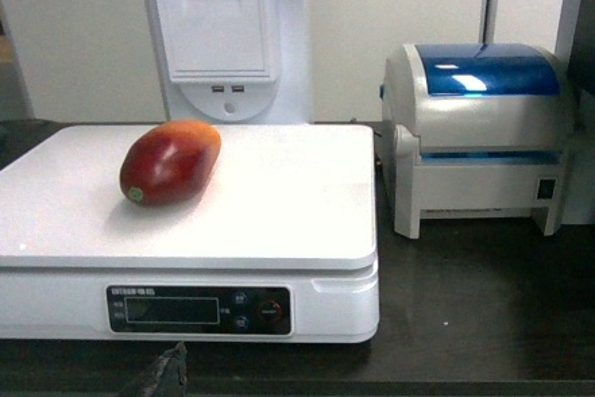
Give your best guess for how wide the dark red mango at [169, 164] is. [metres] About 0.070 meters
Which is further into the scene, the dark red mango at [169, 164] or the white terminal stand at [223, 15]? The white terminal stand
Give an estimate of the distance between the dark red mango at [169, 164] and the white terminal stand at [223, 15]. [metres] About 0.265 meters
